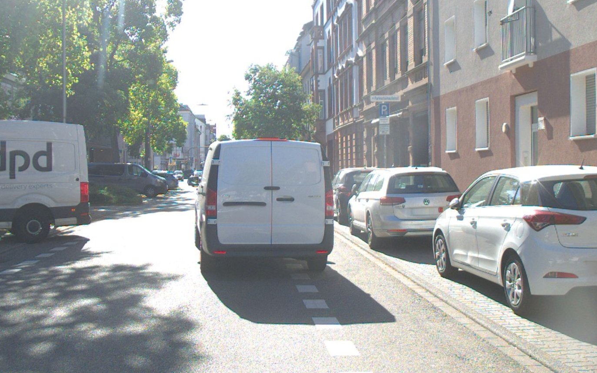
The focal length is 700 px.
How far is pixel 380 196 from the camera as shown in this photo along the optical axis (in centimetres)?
1307

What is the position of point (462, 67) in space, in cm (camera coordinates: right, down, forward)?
(514, -355, 2220)

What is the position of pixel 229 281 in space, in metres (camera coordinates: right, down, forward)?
(-0.93, 1.22, 9.50)

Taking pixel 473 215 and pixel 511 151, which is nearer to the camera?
pixel 473 215

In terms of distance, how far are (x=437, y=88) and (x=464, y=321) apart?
18.3m

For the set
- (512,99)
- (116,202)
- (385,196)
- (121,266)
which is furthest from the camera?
(116,202)

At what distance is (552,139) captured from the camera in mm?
16143

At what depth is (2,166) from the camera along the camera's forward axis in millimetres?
14789

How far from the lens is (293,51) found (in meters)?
77.1

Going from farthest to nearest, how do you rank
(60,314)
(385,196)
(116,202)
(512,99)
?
(116,202), (512,99), (385,196), (60,314)

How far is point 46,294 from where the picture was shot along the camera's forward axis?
8674 millimetres

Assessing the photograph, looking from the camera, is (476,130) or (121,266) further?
(476,130)

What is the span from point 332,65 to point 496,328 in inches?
1787

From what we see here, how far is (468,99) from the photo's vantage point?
71.4 feet

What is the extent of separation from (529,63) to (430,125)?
820cm

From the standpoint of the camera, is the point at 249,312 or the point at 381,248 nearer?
the point at 249,312

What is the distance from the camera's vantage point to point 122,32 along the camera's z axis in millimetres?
45967

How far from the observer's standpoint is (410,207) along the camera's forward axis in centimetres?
1274

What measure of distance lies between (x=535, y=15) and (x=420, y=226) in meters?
7.05

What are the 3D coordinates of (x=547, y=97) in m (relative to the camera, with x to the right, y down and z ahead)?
(5.72, -1.96, 16.34)

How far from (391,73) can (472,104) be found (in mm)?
11930

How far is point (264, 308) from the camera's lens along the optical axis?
7.76 m

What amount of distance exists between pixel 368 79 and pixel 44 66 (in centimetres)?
1740
